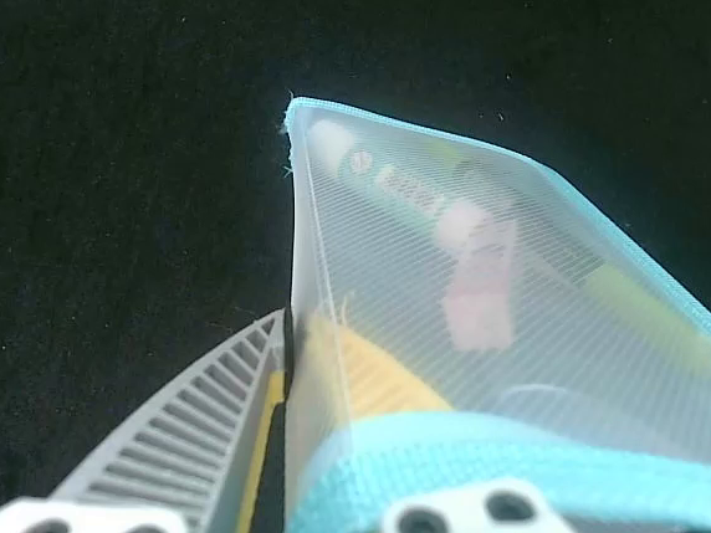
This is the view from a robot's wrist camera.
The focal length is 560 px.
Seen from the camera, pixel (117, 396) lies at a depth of 0.26m.
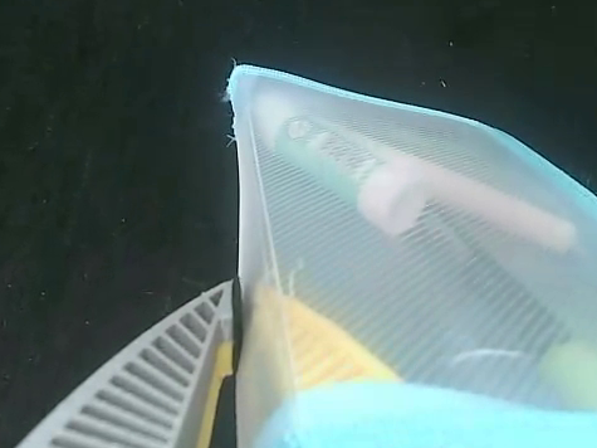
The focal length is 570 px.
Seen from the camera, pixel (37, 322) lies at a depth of 0.26m.
